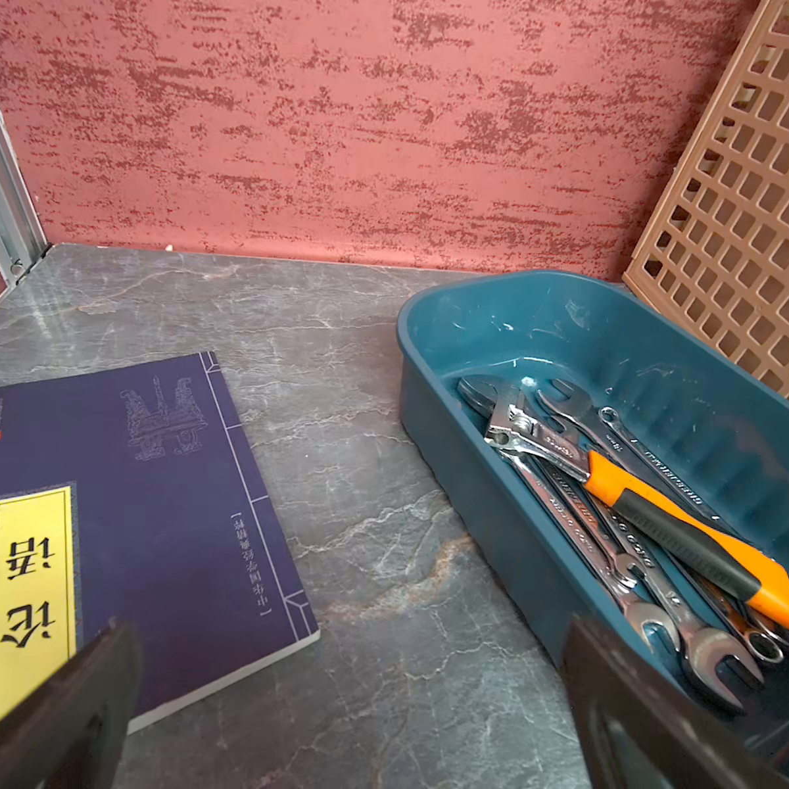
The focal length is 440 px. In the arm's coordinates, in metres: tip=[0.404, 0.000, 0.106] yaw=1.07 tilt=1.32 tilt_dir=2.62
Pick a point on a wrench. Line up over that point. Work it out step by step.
Wrench: pixel (647, 620)
Where the gripper would land: (329, 757)
Offset right in the image ≈ 0.141 m
Offset up in the image ≈ 0.047 m
Image right, in the arm's axes = (cos(yaw), sin(yaw)) = (cos(1.07), sin(1.07)) = (0.480, 0.877)
Image up, in the arm's axes = (-sin(yaw), cos(yaw)) = (-0.877, 0.480)
Move = offset right · image right + offset up · image up = 0.141 · (0.480, 0.877) + 0.047 · (-0.877, 0.480) = (0.026, 0.146) m
New position = tip + move = (0.404, 0.000) + (0.026, 0.146) = (0.430, 0.146) m
Length of the move = √(0.026² + 0.146²) = 0.148 m
Lined up to begin with (within 0.02 m)? 0.148 ≥ 0.02, so no
